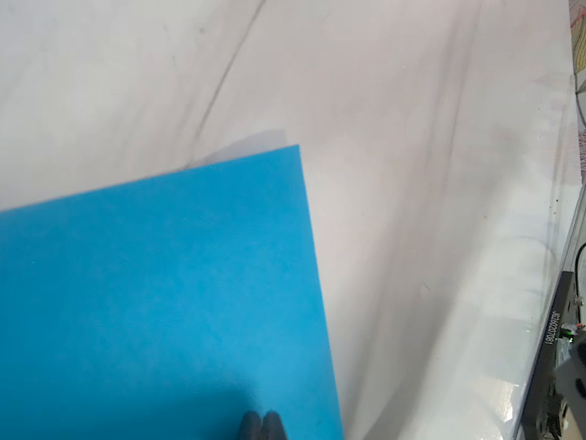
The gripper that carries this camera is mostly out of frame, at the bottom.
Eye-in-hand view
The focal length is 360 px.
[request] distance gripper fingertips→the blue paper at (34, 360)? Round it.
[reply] About 0.06 meters.
